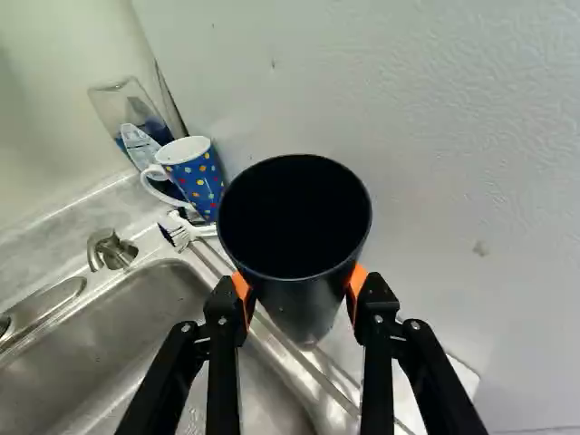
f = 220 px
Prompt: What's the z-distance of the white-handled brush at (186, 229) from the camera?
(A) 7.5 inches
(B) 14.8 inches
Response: B

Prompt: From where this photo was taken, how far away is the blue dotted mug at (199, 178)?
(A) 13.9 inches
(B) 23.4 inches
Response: A

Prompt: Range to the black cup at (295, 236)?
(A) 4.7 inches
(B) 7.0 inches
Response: B

